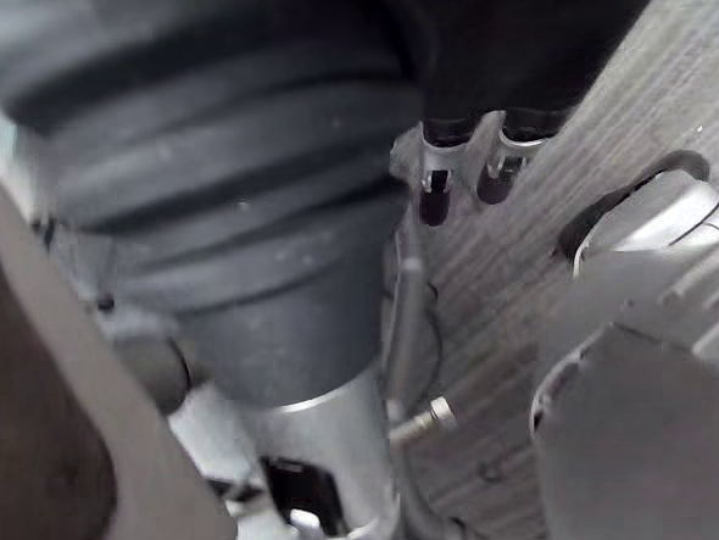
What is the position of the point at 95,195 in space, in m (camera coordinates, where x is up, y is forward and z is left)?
(0.010, 0.050, 0.037)

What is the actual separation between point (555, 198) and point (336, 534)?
1.897ft

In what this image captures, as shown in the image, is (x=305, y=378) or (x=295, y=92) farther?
(x=305, y=378)

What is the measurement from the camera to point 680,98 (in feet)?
1.585

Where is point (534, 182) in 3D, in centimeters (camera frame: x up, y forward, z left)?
(13.0, 56.7, -26.0)

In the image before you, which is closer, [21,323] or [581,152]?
[21,323]

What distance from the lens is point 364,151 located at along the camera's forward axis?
60 millimetres

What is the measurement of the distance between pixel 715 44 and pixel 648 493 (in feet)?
1.843

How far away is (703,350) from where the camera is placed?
178mm

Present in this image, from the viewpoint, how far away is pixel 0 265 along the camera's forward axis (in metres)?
0.114

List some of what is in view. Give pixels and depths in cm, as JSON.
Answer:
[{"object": "floor", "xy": [645, 92], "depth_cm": 49.7}]

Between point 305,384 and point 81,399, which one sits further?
point 81,399

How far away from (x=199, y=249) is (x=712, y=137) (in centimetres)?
64.9

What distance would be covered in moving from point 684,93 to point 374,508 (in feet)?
2.047

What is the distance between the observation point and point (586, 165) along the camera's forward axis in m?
0.538

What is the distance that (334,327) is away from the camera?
2.66 inches

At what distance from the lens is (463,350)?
26.72 inches

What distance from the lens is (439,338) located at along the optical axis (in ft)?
2.267
